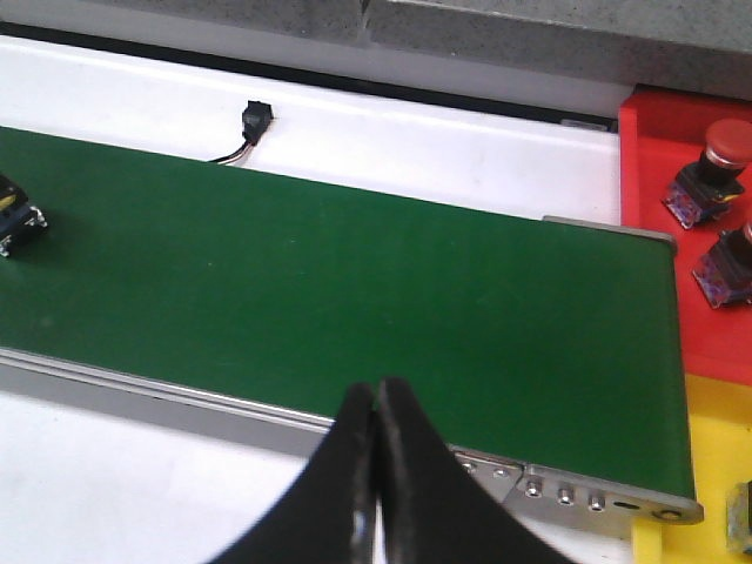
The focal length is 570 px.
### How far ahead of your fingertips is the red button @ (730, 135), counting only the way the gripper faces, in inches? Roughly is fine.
11 inches.

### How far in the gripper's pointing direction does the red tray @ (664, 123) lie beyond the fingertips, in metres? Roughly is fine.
0.38 metres.

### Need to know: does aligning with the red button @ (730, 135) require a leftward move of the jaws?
No.

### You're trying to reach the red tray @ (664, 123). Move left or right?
Right.

